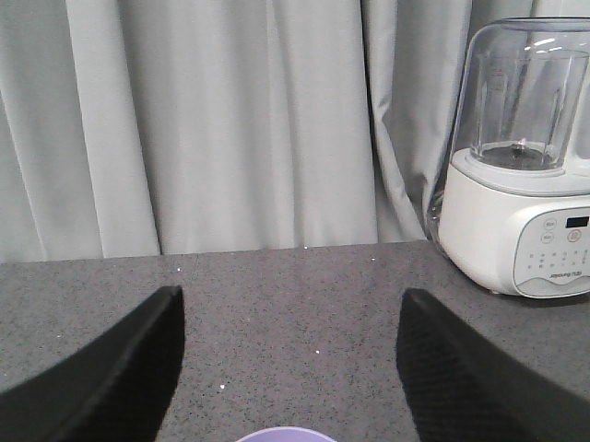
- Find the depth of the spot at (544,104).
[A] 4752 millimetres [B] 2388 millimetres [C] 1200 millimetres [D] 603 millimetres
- D
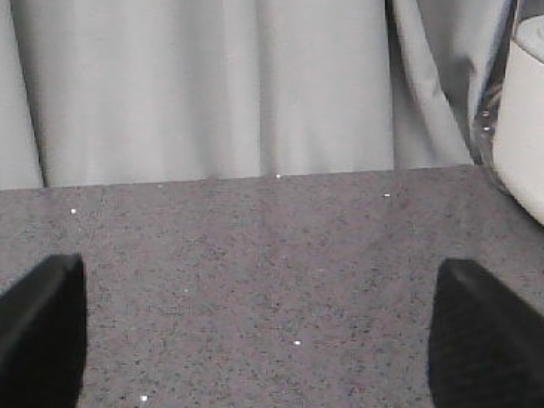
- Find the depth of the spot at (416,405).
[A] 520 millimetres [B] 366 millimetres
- A
